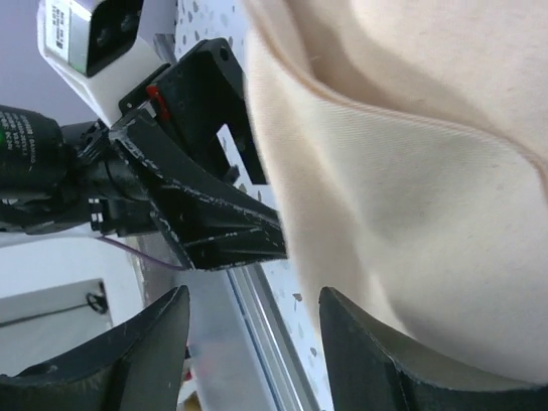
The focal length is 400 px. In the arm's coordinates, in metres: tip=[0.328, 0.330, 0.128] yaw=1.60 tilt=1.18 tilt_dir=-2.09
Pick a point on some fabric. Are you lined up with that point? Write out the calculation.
Fabric: pixel (412, 120)
Where the gripper would land if it went straight down: (341, 275)
Gap right in the image ≈ 0.041 m
Gap up in the image ≈ 0.065 m
Image right, in the arm's axes = (cos(yaw), sin(yaw)) = (cos(1.60), sin(1.60)) = (-0.029, 1.000)
Image up, in the arm's axes = (-sin(yaw), cos(yaw)) = (-1.000, -0.029)
Move = gap right × image right + gap up × image up = 0.041 × (-0.029, 1.000) + 0.065 × (-1.000, -0.029) = (-0.066, 0.039) m
New position = tip + move = (0.328, 0.330) + (-0.066, 0.039) = (0.262, 0.369) m
Distance to move = √((-0.066)² + 0.039²) = 0.077 m
Lined up (within 0.02 m)? 0.077 ≥ 0.02, so no
